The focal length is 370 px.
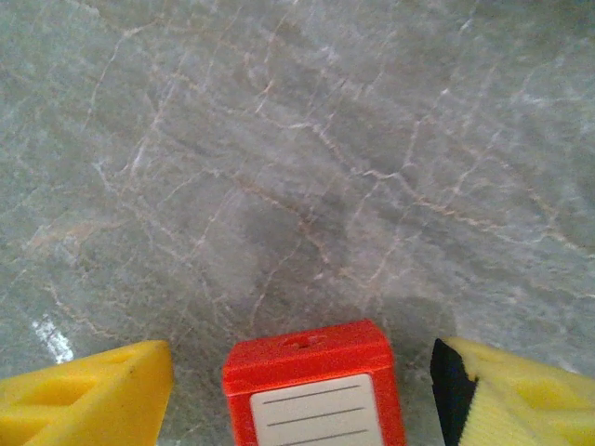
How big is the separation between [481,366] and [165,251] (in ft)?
0.267

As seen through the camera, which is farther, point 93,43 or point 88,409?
point 93,43

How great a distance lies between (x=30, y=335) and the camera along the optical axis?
10.1cm

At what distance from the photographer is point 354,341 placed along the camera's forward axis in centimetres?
8.5

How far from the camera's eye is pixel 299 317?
10.1 centimetres

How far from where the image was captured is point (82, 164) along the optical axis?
10.2 cm

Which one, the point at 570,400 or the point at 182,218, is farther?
the point at 182,218

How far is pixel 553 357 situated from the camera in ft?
0.329

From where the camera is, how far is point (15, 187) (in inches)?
4.01

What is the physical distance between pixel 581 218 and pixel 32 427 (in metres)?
0.136

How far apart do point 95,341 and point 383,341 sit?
0.078m

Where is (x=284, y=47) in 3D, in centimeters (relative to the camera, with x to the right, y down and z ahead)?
(-0.3, -5.0, 10.3)

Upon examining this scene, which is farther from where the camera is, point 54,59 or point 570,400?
point 54,59

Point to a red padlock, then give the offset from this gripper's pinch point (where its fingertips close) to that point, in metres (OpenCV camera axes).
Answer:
(314,401), offset (0.004, 0.005, -0.013)

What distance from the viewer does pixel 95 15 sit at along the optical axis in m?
0.103

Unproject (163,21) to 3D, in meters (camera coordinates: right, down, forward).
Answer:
(-0.037, -0.057, 0.103)

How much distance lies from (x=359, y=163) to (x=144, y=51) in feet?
0.225

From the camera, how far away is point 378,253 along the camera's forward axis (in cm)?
10.1
